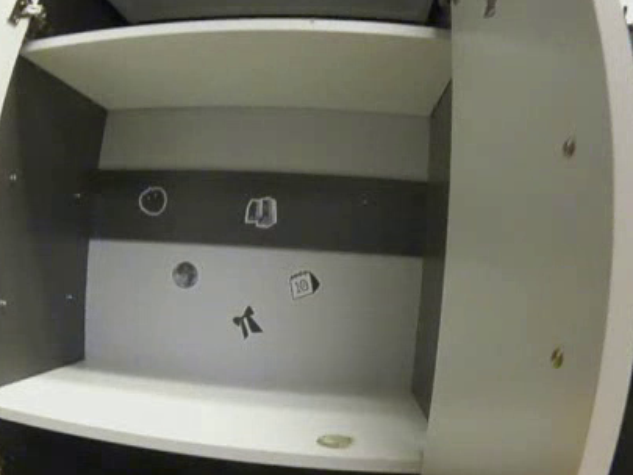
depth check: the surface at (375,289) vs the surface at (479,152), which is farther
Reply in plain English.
Between the surface at (375,289) and the surface at (479,152), the object deeper in the scene is the surface at (375,289).
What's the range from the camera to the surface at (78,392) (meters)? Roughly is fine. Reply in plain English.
The surface at (78,392) appears at a camera distance of 0.51 metres.
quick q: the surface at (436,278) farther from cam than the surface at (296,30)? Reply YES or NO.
YES
